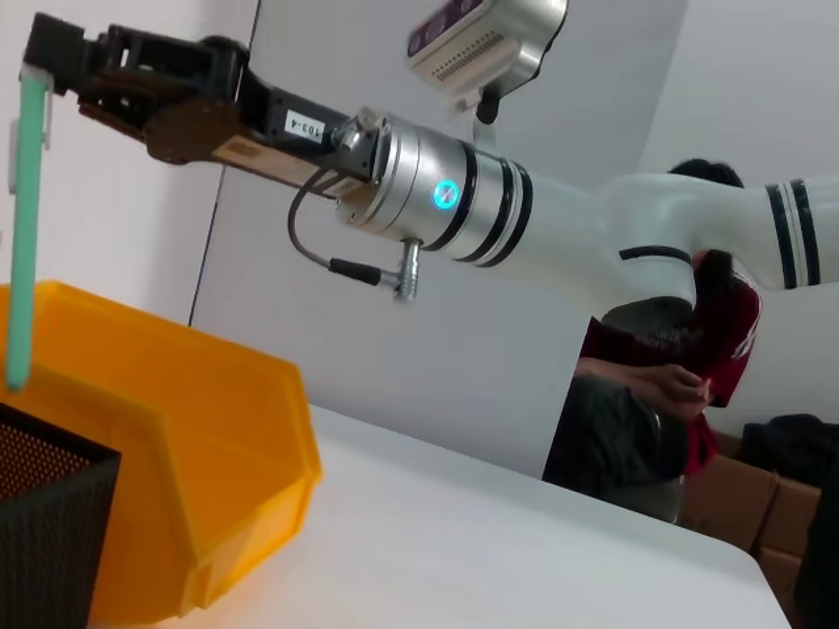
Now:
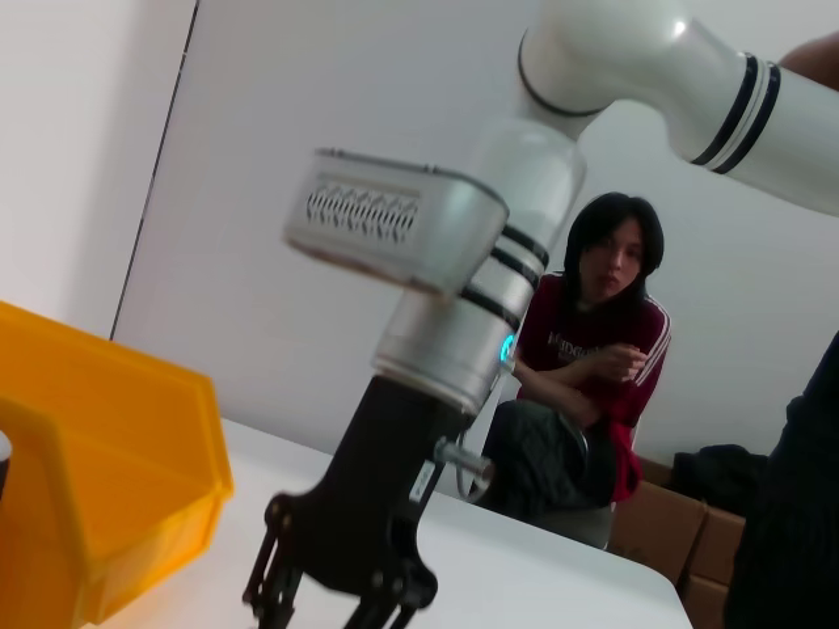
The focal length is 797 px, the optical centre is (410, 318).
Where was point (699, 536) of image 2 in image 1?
[771, 508]
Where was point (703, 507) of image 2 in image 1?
[774, 478]
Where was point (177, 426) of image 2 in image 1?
[267, 413]
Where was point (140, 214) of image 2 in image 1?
[213, 202]
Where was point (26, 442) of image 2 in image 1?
[134, 434]
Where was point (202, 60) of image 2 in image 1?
[268, 47]
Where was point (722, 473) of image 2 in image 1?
[795, 444]
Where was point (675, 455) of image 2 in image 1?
[745, 426]
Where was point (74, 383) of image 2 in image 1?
[166, 373]
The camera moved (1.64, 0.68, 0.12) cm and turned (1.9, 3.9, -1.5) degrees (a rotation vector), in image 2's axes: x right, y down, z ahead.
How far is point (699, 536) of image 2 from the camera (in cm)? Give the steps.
Same point in image 1: (771, 508)
Lens distortion: small
Without the rotation = (771, 508) rotated by (-1.9, -3.9, 1.5) degrees = (705, 539)
Parallax in x = 705 - 699 = 6 px, too small to triangulate
Depth: about 248.9 cm
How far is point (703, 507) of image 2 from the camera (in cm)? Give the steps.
Same point in image 1: (774, 478)
Lens distortion: small
Without the rotation = (774, 478) rotated by (-1.9, -3.9, 1.5) degrees = (708, 509)
Parallax in x = 708 - 703 = 5 px, too small to triangulate
Depth: about 248.4 cm
